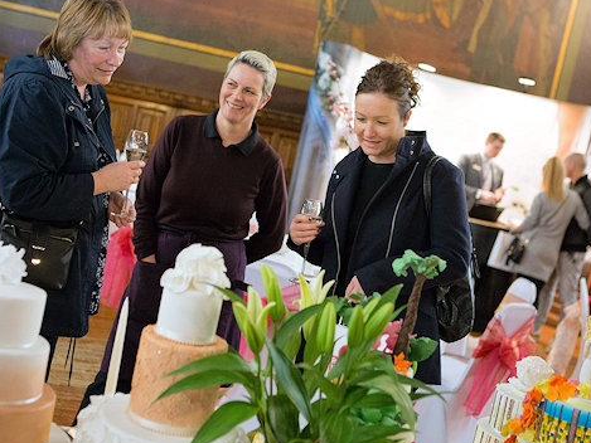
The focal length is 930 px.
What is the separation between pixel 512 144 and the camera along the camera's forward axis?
36.1 feet

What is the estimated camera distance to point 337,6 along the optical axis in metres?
11.3

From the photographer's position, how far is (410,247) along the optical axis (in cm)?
275

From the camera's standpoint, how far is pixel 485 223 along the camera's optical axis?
9.82 metres

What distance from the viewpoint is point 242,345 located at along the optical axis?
3821 mm

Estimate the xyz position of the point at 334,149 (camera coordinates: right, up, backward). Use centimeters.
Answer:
(41, 77, -991)

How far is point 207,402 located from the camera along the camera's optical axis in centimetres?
133

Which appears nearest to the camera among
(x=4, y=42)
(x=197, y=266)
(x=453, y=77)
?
(x=197, y=266)

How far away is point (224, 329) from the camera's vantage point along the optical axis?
3323 mm

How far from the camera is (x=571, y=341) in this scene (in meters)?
7.42

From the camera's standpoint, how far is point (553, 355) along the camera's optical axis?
732 centimetres

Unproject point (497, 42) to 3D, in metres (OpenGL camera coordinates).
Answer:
(2.61, 2.32, -12.08)

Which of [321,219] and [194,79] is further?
[194,79]

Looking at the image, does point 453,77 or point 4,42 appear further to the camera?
point 453,77

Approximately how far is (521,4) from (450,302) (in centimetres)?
1020

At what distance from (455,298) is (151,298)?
3.71ft

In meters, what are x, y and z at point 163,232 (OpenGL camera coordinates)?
(-0.47, -0.04, -3.32)

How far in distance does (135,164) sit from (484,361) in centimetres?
187

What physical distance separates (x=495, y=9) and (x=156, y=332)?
11461mm

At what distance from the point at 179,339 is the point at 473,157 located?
31.5 feet

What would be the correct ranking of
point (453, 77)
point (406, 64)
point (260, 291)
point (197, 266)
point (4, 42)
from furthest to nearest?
point (453, 77), point (4, 42), point (260, 291), point (406, 64), point (197, 266)

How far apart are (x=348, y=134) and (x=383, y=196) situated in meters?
7.23

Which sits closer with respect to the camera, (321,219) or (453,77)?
(321,219)
